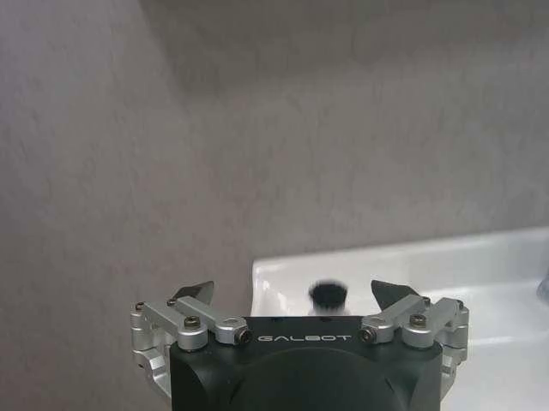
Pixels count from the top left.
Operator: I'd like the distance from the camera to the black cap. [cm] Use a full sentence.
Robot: The depth at the black cap is 27.4 cm.
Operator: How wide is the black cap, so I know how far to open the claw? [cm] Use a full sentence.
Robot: The black cap has a width of 3.0 cm.
